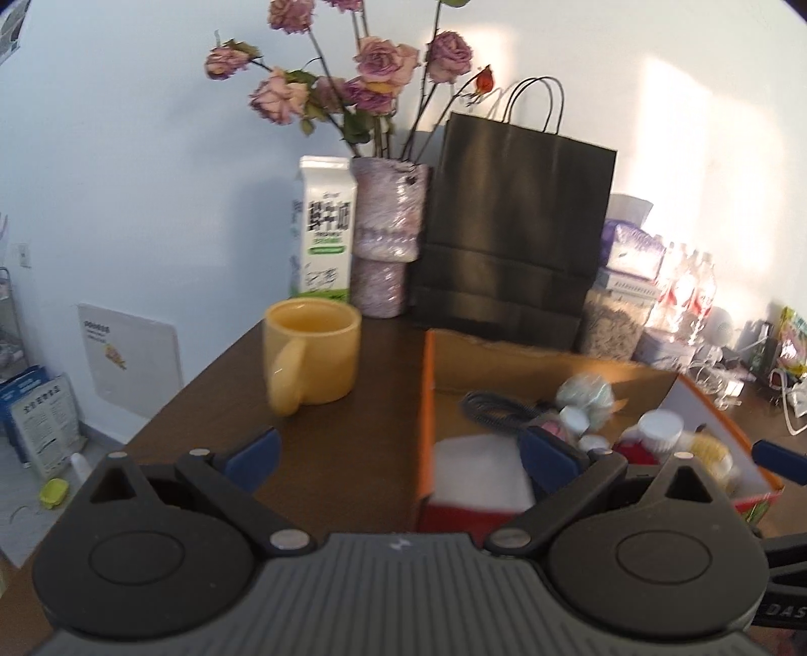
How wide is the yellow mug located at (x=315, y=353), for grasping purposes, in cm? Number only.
9.4
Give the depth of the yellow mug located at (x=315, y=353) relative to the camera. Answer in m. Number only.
0.332
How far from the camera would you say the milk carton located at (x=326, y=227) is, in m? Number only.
0.483
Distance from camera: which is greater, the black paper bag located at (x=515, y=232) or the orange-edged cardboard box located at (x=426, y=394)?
black paper bag
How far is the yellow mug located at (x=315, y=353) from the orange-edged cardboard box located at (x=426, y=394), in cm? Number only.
11.6
